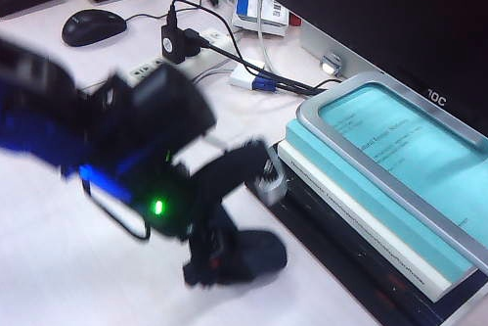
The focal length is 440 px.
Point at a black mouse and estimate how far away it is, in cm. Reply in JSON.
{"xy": [91, 25], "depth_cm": 75.3}
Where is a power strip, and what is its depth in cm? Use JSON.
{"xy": [208, 58], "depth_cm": 71.4}
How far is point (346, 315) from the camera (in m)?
0.48
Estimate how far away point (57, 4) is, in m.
0.84
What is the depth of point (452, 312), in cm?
43.4
